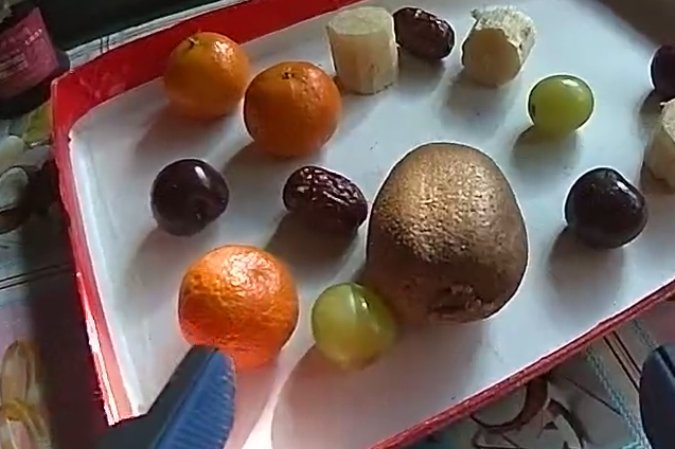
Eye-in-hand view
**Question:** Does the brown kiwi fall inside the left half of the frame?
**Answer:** no

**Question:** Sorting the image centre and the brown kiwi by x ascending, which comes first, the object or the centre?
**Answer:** the centre

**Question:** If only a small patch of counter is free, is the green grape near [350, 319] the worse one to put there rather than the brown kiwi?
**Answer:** no

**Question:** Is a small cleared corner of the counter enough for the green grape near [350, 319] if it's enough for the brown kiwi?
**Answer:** yes

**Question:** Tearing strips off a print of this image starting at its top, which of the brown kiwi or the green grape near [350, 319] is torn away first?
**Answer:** the brown kiwi

